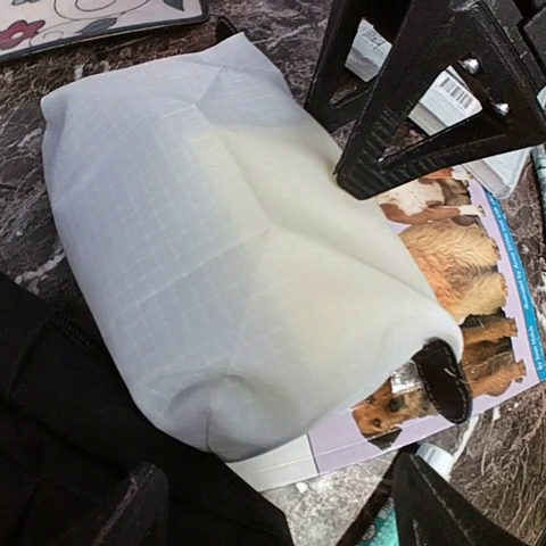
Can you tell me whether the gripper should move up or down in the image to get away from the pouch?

Down.

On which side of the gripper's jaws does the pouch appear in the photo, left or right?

Left.

